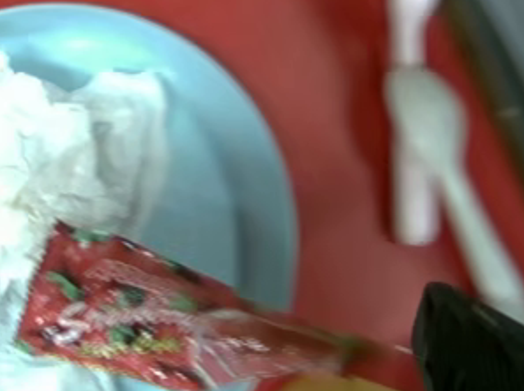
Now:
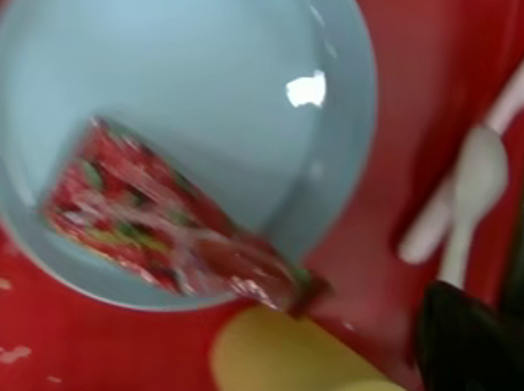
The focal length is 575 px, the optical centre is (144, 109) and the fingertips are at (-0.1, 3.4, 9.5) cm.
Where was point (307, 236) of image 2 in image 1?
[281, 266]
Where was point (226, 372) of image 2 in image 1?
out of view
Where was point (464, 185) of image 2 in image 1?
[419, 135]
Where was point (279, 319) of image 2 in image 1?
[329, 389]
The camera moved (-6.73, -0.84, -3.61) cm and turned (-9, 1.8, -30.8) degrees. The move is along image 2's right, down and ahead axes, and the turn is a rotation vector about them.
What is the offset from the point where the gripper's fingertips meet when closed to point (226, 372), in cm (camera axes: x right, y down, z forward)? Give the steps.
In image 1: out of view, so can't triangulate
Depth by eye ≈ 28.4 cm
Right of the camera = (x − centre x) × depth ÷ focal length = (226 − 144) × 28.4 ÷ 575 = 4.1 cm
Down from the camera = (y − centre y) × depth ÷ focal length = (372 − 109) × 28.4 ÷ 575 = 13.0 cm
Offset = (right, down, depth) − fingertips = (4.1, 13.0, 28.4) − (-0.1, 3.4, 9.5) = (4.2, 9.6, 18.9) cm
Is that point where the fingertips would close? no
